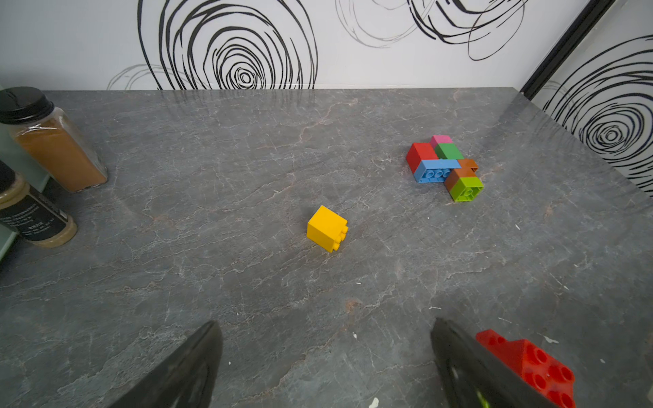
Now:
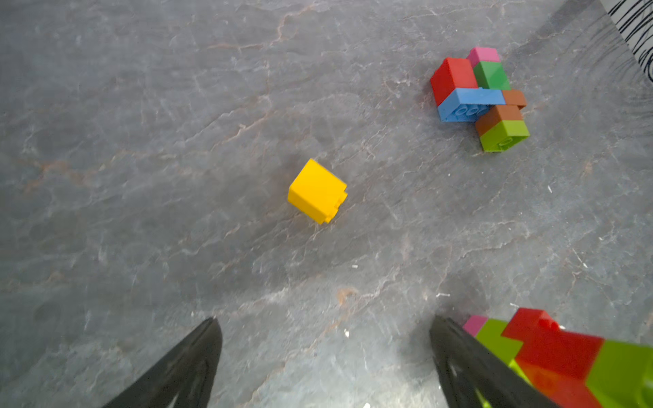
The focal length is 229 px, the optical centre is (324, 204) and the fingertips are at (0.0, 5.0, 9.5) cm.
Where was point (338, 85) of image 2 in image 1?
[340, 164]
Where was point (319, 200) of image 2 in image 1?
[328, 229]
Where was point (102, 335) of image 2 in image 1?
[176, 326]
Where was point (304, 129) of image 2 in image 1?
[317, 191]
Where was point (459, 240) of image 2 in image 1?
[443, 265]
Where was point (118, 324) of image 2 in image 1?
[187, 319]
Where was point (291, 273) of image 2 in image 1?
[309, 287]
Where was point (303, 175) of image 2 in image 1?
[317, 214]
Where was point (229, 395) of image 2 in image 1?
[262, 379]
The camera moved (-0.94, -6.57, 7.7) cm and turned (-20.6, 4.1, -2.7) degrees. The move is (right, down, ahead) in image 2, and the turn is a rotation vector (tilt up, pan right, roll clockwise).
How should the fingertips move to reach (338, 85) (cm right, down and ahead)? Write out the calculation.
In image 1: (340, 164)
Lens distortion: small, but non-square pixels can throw off triangulation
Depth by eye ≈ 26.1 cm
Right of the camera ≈ 1.6 cm
Down from the camera ≈ -12.8 cm
Offset = (right, down, depth) − fingertips = (1.6, -12.8, 26.1) − (0.0, 5.0, 9.5) = (1.6, -17.8, 16.6) cm
If I closed now, would that point be between the fingertips? no
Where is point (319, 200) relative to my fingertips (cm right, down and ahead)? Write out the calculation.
In image 1: (328, 229)
Lens distortion: small
Corrected for the turn = (328, 229) rotated by (20.6, -4.1, 2.7) degrees = (312, 145)
Shift in y = 145 − 200 = -55 px
Pixels from centre = 145 − 204 = -59 px
Depth = (focal length × move down − pixels from centre × move ahead) ÷ shift = (229 × (-6.57) − (-59) × 7.7) ÷ (-55) = (-1504.53 − (-454.3)) ÷ (-55) = -1050.23 ÷ (-55) = 19.1 cm
Right of the camera = (x − centre x) × depth ÷ focal length = (319 − 324) × 19.1 ÷ 229 = -0.4 cm
Down from the camera = (y − centre y) × depth ÷ focal length = (200 − 204) × 19.1 ÷ 229 = -0.3 cm
Offset = (right, down, depth) − fingertips = (-0.4, -0.3, 19.1) − (0.0, 5.0, 9.5) = (-0.4, -5.3, 9.6) cm
If I closed now, would that point be between the fingertips? no
